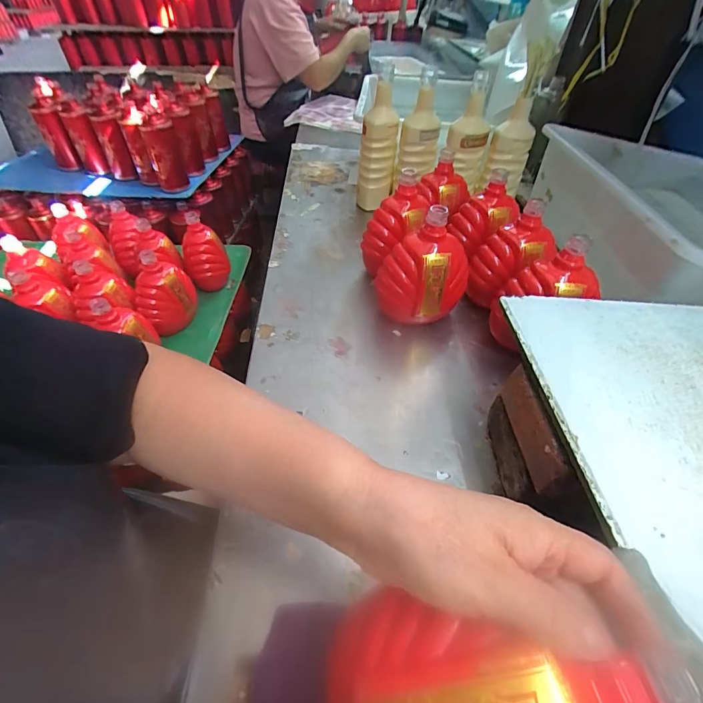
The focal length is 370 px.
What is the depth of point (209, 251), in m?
0.81
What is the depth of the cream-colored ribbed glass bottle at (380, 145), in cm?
78.2
